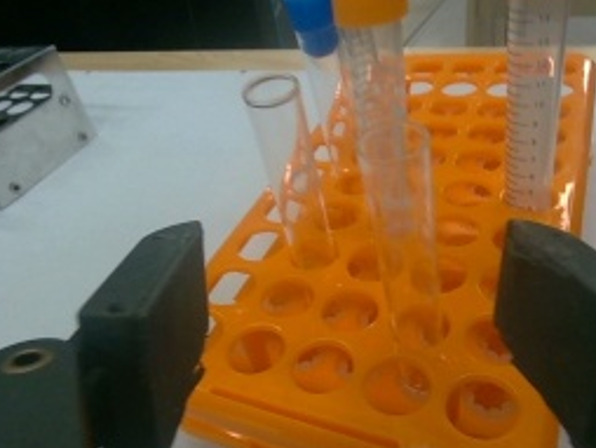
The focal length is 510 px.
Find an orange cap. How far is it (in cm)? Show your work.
Pixel: (360, 8)
Endpoints: (334, 4), (407, 4)
Size in the image = 407 - 334 = 73 px
Actual size ≈ 2.0 cm
Distance = focal length · actual size / size in the image = 510 · 2.0 / 73 = 14.0 cm
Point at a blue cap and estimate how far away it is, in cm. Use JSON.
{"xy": [310, 24], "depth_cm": 15.9}
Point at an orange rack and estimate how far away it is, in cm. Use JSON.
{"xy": [432, 442], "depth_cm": 12.3}
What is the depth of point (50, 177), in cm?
37.5
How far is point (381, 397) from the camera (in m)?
0.139
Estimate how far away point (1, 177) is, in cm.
34.7
